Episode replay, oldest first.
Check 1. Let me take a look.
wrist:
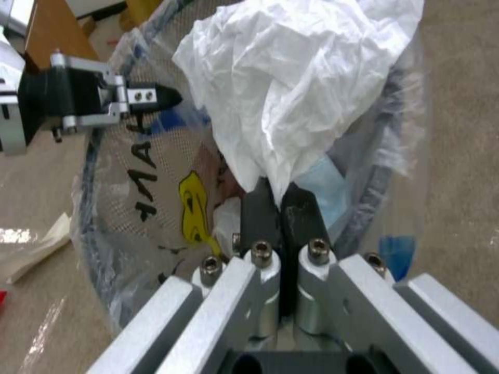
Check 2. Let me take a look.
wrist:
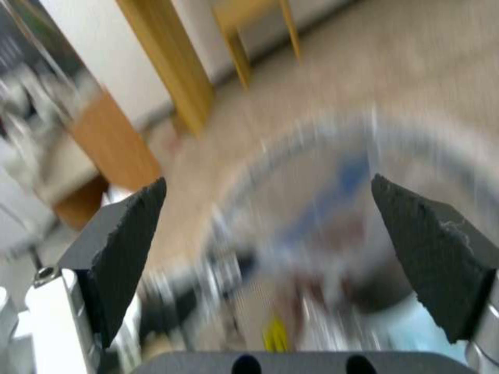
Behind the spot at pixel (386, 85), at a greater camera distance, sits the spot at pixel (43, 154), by 21.6 cm.
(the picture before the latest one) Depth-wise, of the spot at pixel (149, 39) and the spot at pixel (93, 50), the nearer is the spot at pixel (149, 39).
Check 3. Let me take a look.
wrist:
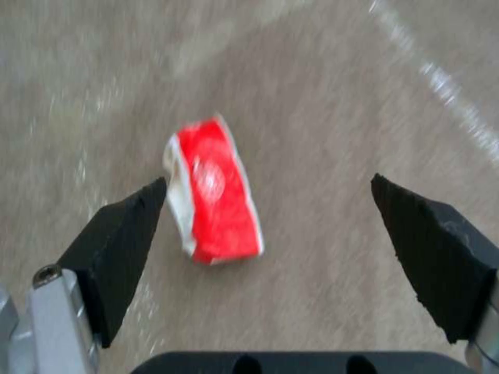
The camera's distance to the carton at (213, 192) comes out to 29.8 cm.
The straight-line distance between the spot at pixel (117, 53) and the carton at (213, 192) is 24.0 cm.
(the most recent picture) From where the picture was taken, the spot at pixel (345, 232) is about 36.3 cm away.
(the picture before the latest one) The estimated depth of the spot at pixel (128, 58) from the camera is 194.5 cm.
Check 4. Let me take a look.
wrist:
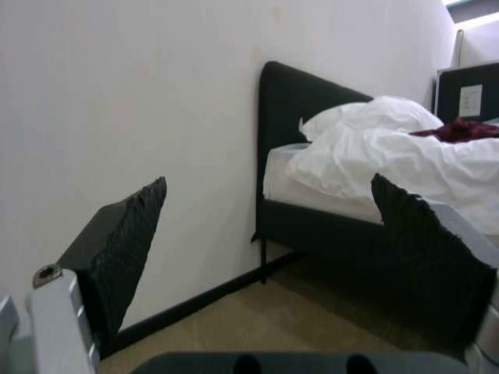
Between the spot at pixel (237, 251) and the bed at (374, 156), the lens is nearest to the bed at (374, 156).
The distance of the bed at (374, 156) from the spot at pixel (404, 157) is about 9.3 cm.
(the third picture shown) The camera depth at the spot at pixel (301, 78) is 43.4 cm.
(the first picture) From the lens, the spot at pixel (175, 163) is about 27.0 cm away.
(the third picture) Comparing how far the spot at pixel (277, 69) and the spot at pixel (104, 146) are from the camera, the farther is the spot at pixel (277, 69).
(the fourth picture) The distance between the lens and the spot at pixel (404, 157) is 79.5 cm.
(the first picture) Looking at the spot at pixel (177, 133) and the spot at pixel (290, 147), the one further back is the spot at pixel (177, 133).
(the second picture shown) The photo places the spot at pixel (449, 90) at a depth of 71.7 cm.
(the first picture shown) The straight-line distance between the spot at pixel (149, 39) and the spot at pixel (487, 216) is 60.3 cm.
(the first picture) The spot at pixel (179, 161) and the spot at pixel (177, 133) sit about 2.2 cm from each other.
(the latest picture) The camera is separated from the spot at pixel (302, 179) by 104.2 cm.
